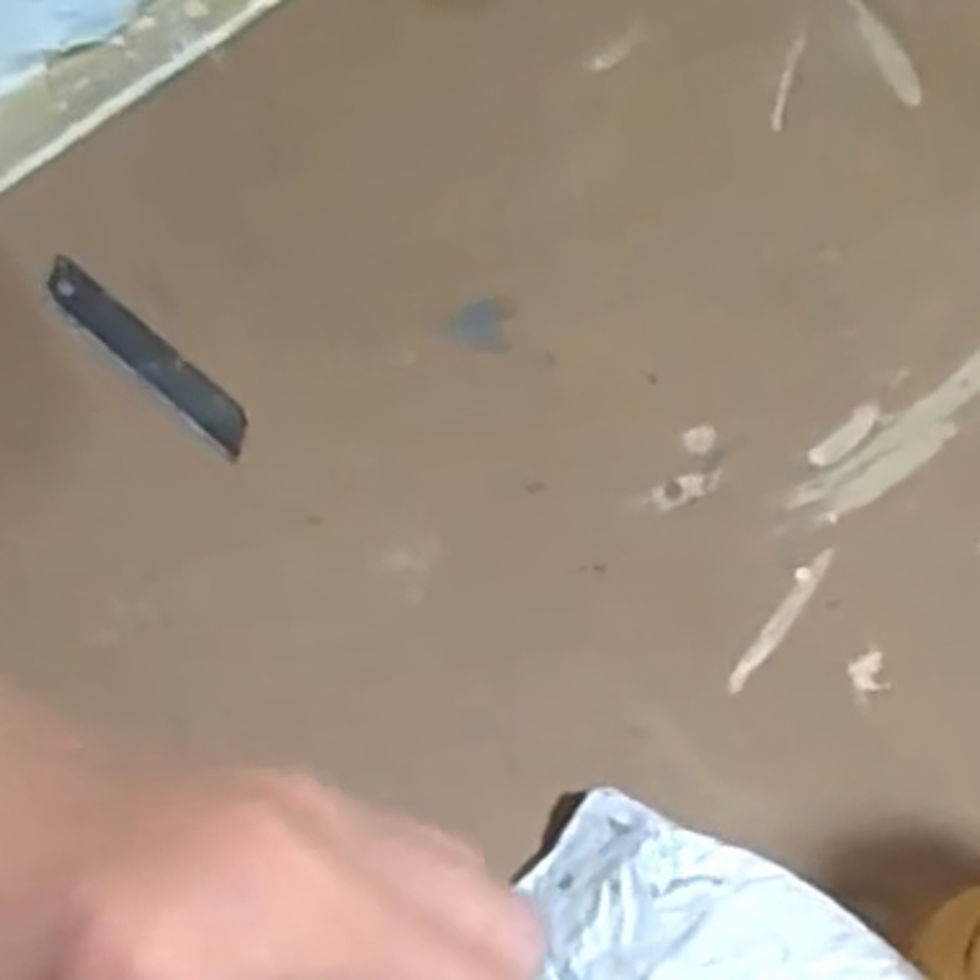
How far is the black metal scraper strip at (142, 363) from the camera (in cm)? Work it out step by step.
Edges: (50, 269), (247, 440)
True size ≈ 9.2 cm
Size in pixels = √((247 − 50)² + (440 − 269)²) = 261 px
Focal length ≈ 1460 px
Distance from the camera = focal length × true size ÷ size in pixels = 1460 × 9.2 ÷ 261 = 51.5 cm
